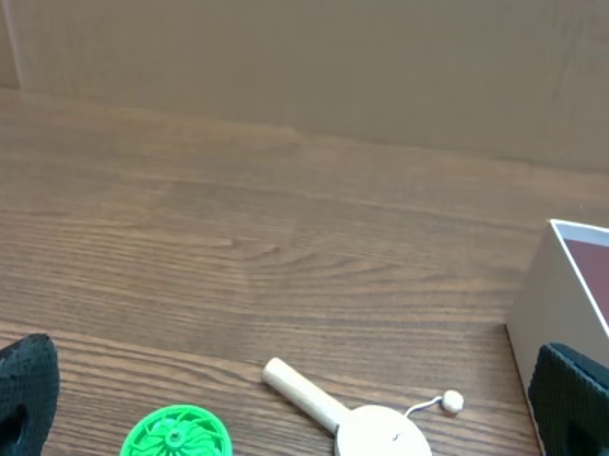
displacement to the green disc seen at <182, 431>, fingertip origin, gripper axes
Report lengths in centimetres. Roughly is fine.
6 cm left, 14 cm down and 9 cm forward
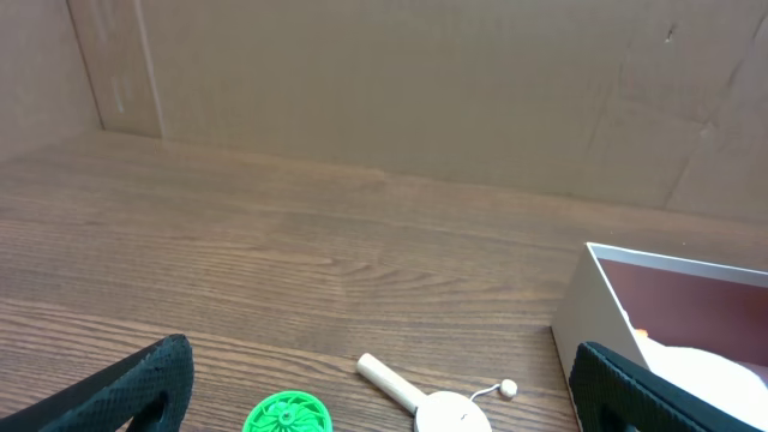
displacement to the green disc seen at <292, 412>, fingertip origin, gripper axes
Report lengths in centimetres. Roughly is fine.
6 cm left, 14 cm down and 9 cm forward
